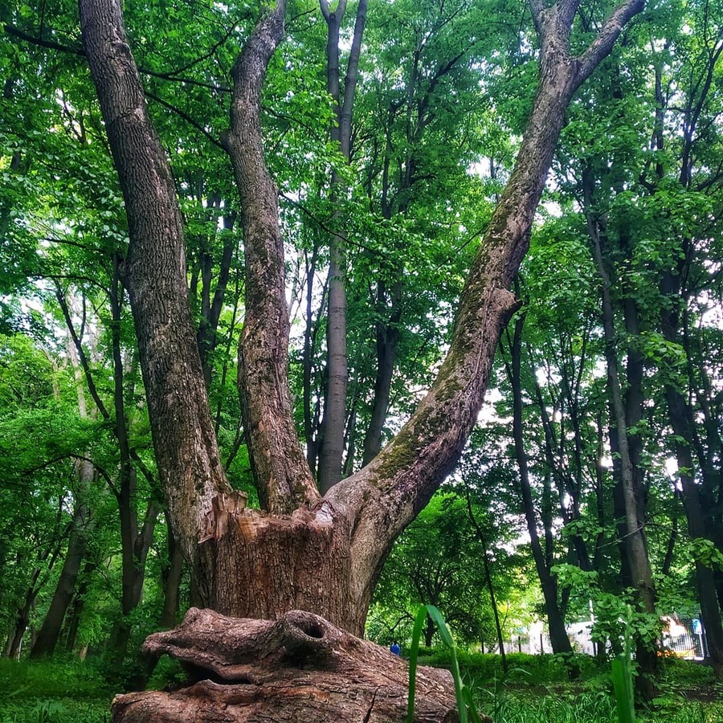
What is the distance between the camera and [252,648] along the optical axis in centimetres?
211

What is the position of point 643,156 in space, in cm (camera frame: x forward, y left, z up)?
(823, -420, 306)

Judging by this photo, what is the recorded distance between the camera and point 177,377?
10.3 feet

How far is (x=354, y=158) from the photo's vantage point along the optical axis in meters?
11.5

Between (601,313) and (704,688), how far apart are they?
560 centimetres

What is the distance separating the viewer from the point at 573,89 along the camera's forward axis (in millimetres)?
4660

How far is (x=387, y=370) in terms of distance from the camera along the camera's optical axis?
9516 mm

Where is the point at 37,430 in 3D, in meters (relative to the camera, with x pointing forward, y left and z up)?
(9.41, 5.53, -1.19)

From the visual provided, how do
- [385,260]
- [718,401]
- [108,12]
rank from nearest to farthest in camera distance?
[108,12] < [385,260] < [718,401]

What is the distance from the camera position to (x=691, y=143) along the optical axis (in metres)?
9.68

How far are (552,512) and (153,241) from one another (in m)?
11.8

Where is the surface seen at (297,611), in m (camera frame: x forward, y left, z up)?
(2.05, 0.24, -0.93)

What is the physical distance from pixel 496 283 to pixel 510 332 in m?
8.60

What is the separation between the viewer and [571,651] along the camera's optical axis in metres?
5.84

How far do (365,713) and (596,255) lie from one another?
7333mm

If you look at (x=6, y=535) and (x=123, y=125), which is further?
(x=6, y=535)

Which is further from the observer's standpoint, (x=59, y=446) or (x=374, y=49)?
(x=374, y=49)

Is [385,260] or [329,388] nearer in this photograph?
[385,260]

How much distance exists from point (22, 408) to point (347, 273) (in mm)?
9677

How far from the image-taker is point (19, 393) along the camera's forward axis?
14.8 meters

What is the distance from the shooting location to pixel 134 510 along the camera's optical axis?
33.8 feet

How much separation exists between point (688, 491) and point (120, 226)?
383 inches

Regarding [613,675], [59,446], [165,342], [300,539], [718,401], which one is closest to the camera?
[613,675]
